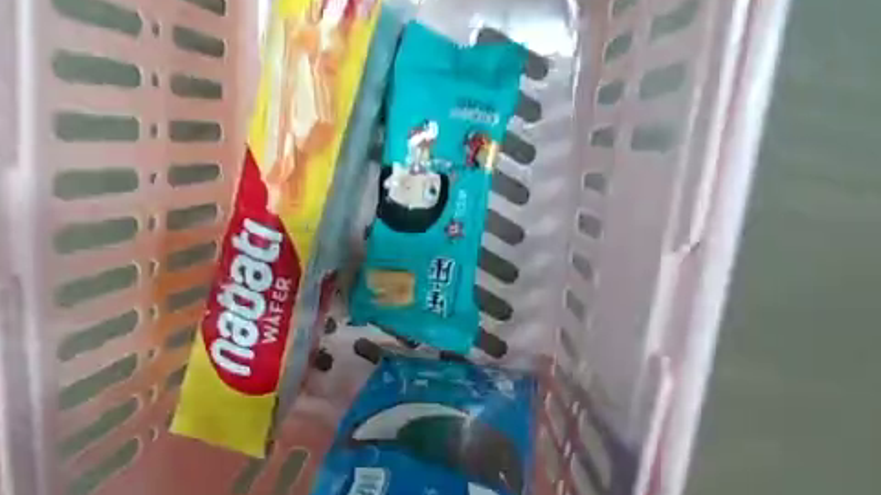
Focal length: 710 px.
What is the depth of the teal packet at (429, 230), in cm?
29.4
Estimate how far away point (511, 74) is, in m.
0.286
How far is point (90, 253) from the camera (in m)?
0.223
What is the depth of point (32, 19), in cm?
18.2
